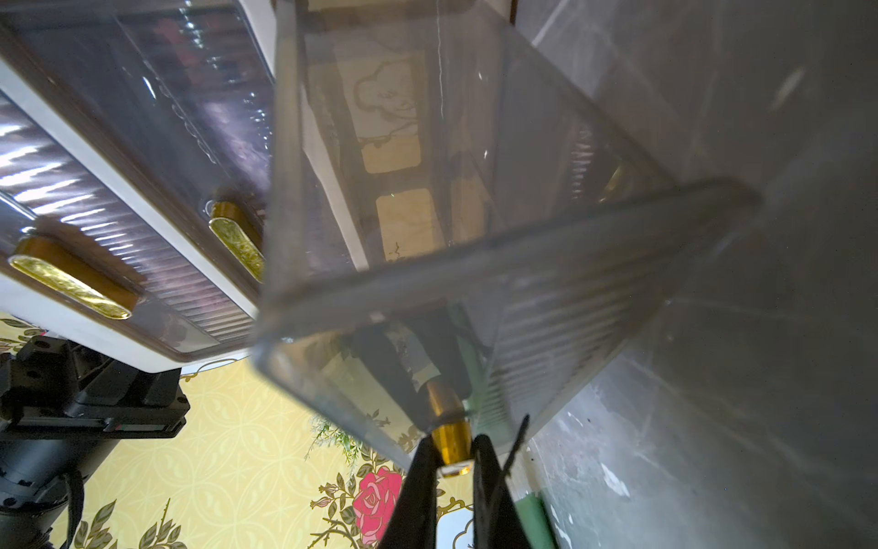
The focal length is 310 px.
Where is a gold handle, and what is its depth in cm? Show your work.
Position in the image: (233, 229)
Opposite edges: (229, 250), (254, 228)
Size in pixels = √((254 − 229)² + (250 − 228)²) = 33 px
Actual size ≈ 1.7 cm
Distance = focal length × actual size / size in pixels = 310 × 1.7 / 33 = 16.0 cm
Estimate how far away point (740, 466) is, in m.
0.063
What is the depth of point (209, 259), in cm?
16.2
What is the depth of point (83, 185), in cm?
12.5
